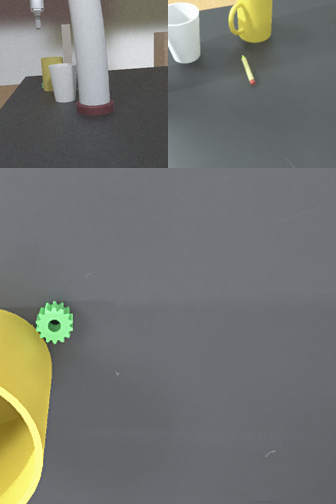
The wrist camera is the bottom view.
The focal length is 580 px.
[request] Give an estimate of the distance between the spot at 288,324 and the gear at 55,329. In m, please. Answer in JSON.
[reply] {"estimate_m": 0.14}
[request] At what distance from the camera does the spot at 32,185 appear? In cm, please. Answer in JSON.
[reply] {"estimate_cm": 31}
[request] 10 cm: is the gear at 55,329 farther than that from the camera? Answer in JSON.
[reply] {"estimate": true}
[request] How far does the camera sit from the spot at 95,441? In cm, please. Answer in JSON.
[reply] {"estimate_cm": 36}
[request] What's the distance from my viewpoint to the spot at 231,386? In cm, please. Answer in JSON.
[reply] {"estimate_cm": 36}
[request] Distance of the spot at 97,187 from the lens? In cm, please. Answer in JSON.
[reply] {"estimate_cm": 32}
